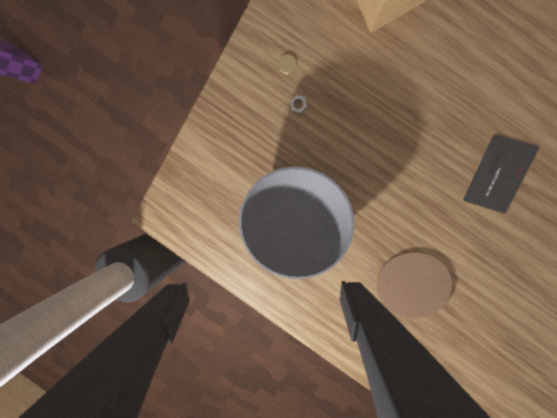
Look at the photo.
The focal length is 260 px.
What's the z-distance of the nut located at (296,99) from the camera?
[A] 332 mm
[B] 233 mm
A
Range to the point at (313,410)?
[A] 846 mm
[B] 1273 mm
B
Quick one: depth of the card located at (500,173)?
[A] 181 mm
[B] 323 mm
B
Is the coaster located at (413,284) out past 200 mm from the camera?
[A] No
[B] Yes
B
